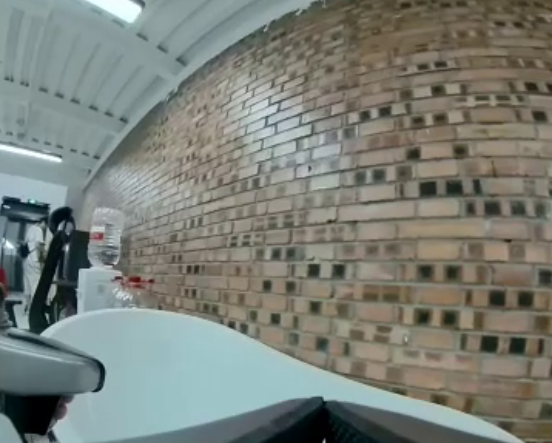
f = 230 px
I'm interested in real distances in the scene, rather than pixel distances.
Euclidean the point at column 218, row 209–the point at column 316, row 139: 55.0 cm
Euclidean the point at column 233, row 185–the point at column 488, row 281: 102.6 cm
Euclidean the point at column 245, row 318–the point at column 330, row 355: 38.4 cm
